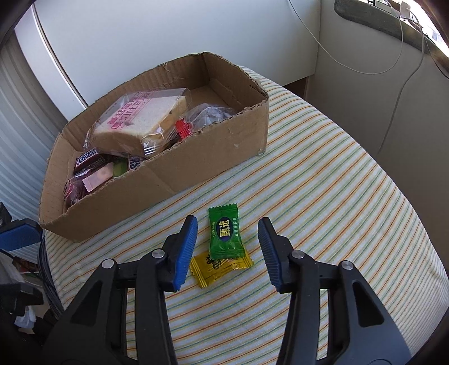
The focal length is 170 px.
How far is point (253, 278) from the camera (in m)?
0.113
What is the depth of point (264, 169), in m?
0.158
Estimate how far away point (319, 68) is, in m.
0.418
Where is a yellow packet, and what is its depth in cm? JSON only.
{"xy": [206, 269], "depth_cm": 11.5}
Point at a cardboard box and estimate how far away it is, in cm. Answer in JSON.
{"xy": [223, 145], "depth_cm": 12.6}
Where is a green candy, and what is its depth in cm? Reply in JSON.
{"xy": [226, 245], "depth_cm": 11.8}
